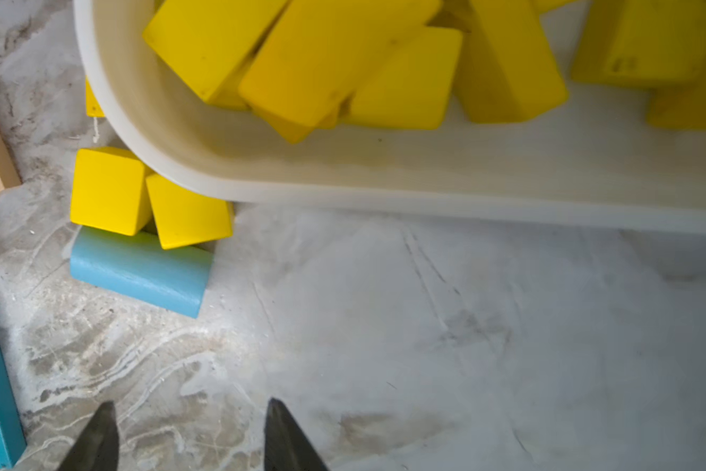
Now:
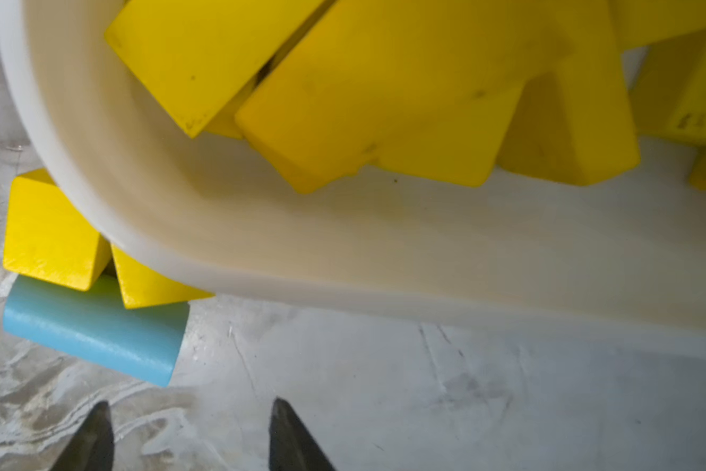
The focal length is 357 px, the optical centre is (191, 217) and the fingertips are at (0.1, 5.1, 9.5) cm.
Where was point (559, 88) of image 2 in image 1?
[488, 43]
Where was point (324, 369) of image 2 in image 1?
[334, 311]
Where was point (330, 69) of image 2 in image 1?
[298, 40]
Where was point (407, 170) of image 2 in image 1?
[377, 121]
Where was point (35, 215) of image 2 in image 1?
[93, 177]
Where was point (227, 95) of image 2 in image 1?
[229, 67]
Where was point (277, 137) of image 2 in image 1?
[268, 99]
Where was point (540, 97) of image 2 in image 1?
[477, 53]
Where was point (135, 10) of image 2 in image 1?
[164, 13]
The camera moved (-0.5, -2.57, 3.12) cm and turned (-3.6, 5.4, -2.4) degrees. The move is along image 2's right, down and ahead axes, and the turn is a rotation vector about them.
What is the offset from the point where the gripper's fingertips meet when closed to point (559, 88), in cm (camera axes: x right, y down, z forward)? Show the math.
Same point in image 1: (488, 43)
Lens distortion: small
Corrected for the turn = (488, 43) rotated by (3.6, -5.4, 2.4) degrees = (450, 40)
Disparity in x = 450 - 559 = -109 px
Pixels from centre = 450 - 191 = 259 px
Depth = (focal length * move right - pixels from centre * move ahead) / disparity = (357 * (-0.5) - 259 * 3.12) / (-109) = (-178.5 - 808.08) / (-109) = -986.58 / (-109) = 9.1 cm
Right of the camera ≈ 9.4 cm
Down from the camera ≈ -3.0 cm
From the fingertips = (right, down, depth) - fingertips = (9.4, -3.0, 9.1) - (0.1, 5.1, 9.5) = (9.3, -8.1, -0.4) cm
Between the fingers? no
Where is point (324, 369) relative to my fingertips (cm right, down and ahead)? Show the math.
Same point in image 1: (334, 311)
Lens distortion: small
Corrected for the turn = (334, 311) rotated by (3.6, -5.4, 2.4) degrees = (291, 290)
Disparity in y = 290 - 369 = -79 px
Pixels from centre = 290 - 217 = 73 px
Depth = (focal length * move down - pixels from centre * move ahead) / disparity = (357 * (-2.57) - 73 * 3.12) / (-79) = (-917.49 - 227.76) / (-79) = -1145.25 / (-79) = 14.5 cm
Right of the camera ≈ 5.4 cm
Down from the camera ≈ 5.7 cm
From the fingertips = (right, down, depth) - fingertips = (5.4, 5.7, 14.5) - (0.1, 5.1, 9.5) = (5.3, 0.6, 5.0) cm
Between the fingers? no
